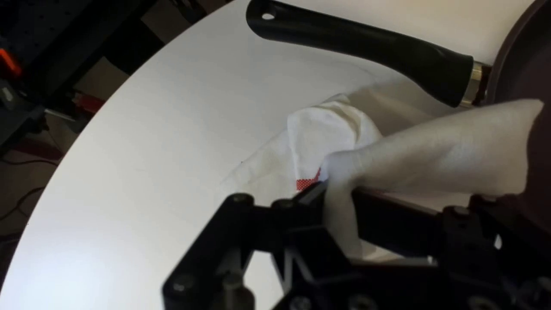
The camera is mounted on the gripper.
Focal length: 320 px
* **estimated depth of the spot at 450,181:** 0.143 meters
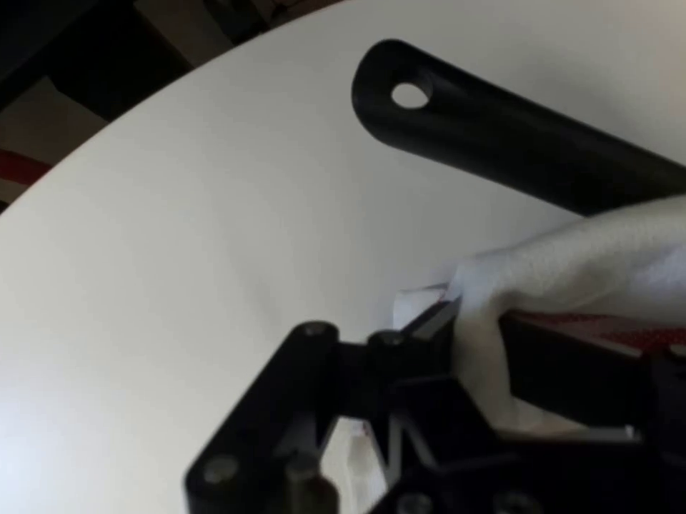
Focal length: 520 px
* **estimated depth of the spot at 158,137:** 0.282 meters
